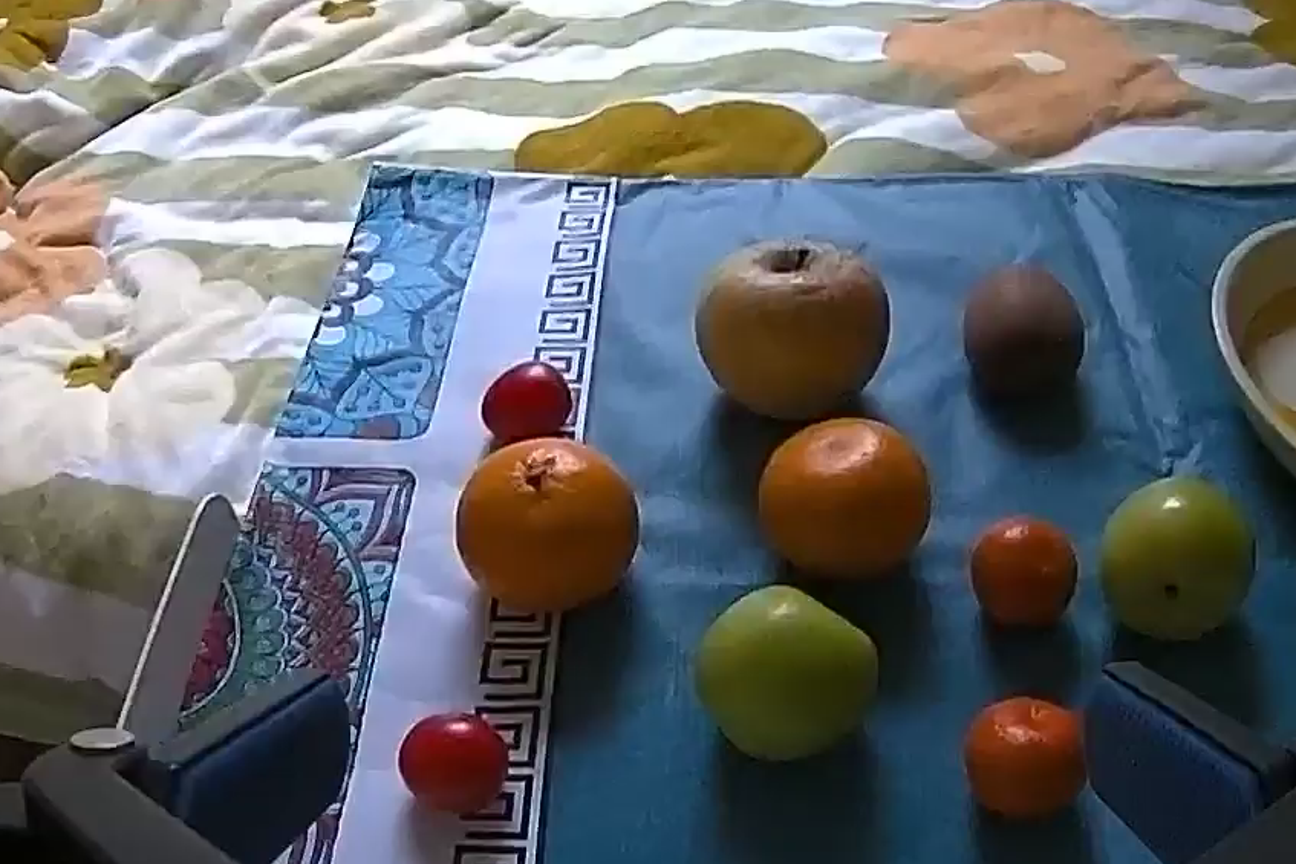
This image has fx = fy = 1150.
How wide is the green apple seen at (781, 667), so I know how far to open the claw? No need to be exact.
I'd say 2 inches.
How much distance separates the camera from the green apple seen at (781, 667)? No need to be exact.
Roughly 12 inches from the viewpoint.
